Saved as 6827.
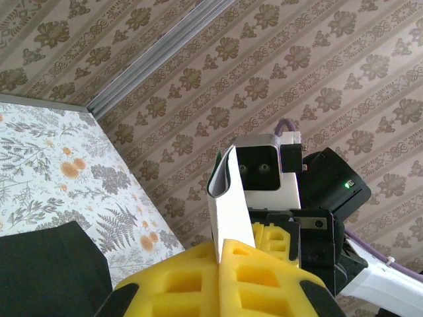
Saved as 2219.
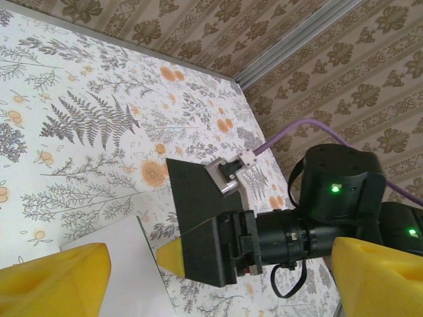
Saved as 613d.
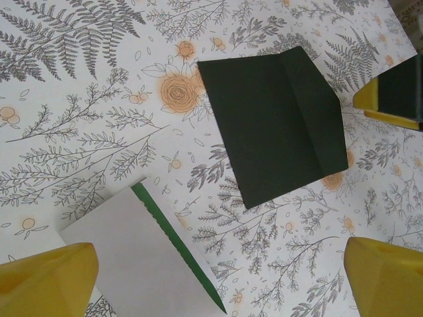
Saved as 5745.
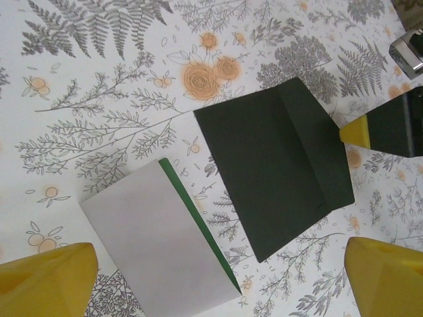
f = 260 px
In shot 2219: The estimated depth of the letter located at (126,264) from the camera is 27.8 cm.
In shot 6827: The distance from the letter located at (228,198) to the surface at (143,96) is 76.1 cm.
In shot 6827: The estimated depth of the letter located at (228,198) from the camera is 9.3 cm.
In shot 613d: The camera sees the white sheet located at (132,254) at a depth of 19.7 cm.
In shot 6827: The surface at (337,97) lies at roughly 68.8 cm from the camera.
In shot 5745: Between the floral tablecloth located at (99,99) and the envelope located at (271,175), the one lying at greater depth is the envelope.
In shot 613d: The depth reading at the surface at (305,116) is 33.8 cm.
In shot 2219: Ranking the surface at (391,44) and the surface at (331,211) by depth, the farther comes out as the surface at (391,44).
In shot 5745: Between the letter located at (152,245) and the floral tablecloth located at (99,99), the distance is 14.0 cm.
